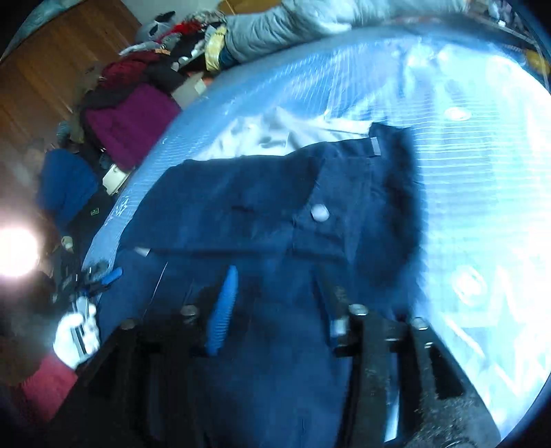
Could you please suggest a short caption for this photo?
Gripper over dark clothing on a bed
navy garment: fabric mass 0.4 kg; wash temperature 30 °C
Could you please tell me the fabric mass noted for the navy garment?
0.4 kg
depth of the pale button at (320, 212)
19.7 cm
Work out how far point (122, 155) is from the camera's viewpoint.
86.9 cm
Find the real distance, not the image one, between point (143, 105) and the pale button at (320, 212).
126.1 cm
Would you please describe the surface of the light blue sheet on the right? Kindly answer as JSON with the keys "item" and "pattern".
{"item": "light blue sheet", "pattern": "pale, blurry spots"}
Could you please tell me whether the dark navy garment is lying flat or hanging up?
The dark navy garment is lying flat on the bed.
